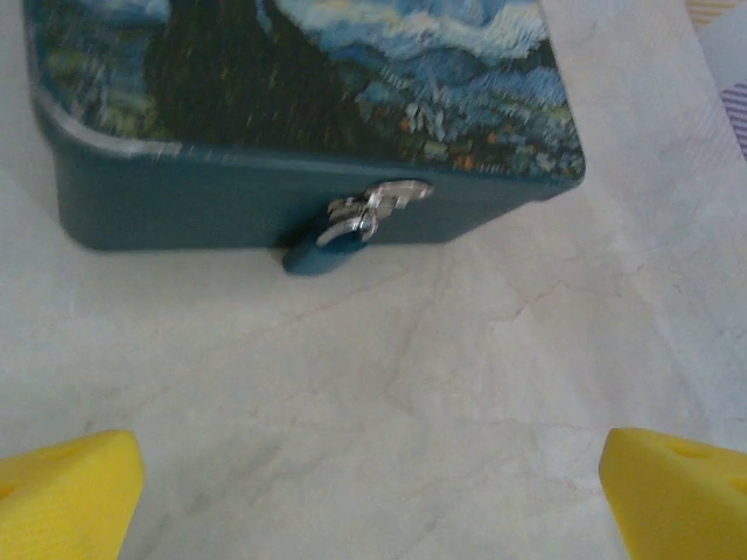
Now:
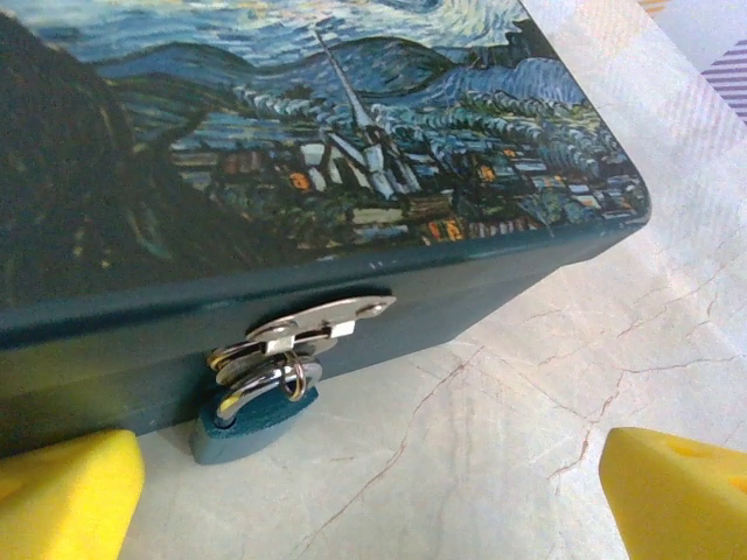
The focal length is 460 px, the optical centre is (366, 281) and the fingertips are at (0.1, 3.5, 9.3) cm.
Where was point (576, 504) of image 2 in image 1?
[500, 340]
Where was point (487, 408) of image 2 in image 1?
[463, 269]
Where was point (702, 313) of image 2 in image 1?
[632, 268]
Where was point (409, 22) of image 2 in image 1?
[470, 34]
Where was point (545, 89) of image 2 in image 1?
[542, 90]
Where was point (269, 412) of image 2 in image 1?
[343, 246]
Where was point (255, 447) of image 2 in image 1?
[324, 268]
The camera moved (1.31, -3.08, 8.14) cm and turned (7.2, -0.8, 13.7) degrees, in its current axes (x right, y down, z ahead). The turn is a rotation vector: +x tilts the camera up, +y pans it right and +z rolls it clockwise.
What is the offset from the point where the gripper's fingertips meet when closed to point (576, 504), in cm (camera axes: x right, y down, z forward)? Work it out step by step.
Same point in image 1: (500, 340)
Lens distortion: small
Without the rotation = (500, 340) rotated by (-7.2, 0.8, -13.7) degrees = (527, 364)
Parallax in y = 364 - 504 = -140 px
Pixels from centre = 364 - 281 = 83 px
Depth = (focal length * move down - pixels from centre * move ahead) / parallax = (460 * (-3.08) - 83 * 8.14) / (-140) = (-1416.8 - 675.62) / (-140) = -2092.42 / (-140) = 14.9 cm
Right of the camera = (x - centre x) * depth / focal length = (576 - 366) * 14.9 / 460 = 6.8 cm
Down from the camera = (y - centre y) * depth / focal length = (504 - 281) * 14.9 / 460 = 7.2 cm
From the fingertips = (right, down, depth) - fingertips = (6.8, 7.2, 14.9) - (0.1, 3.5, 9.3) = (6.7, 3.7, 5.6) cm
Between the fingers? no
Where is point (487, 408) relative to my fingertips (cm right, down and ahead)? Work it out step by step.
Same point in image 1: (463, 269)
Lens distortion: small
Without the rotation = (463, 269) rotated by (-7.2, 0.8, -13.7) degrees = (471, 303)
Parallax in y = 303 - 408 = -105 px
Pixels from centre = 303 - 281 = 22 px
Depth = (focal length * move down - pixels from centre * move ahead) / parallax = (460 * (-3.08) - 22 * 8.14) / (-105) = (-1416.8 - 179.08) / (-105) = -1595.88 / (-105) = 15.2 cm
Right of the camera = (x - centre x) * depth / focal length = (487 - 366) * 15.2 / 460 = 4.0 cm
Down from the camera = (y - centre y) * depth / focal length = (408 - 281) * 15.2 / 460 = 4.2 cm
From the fingertips = (right, down, depth) - fingertips = (4.0, 4.2, 15.2) - (0.1, 3.5, 9.3) = (3.9, 0.7, 5.9) cm
Between the fingers? no
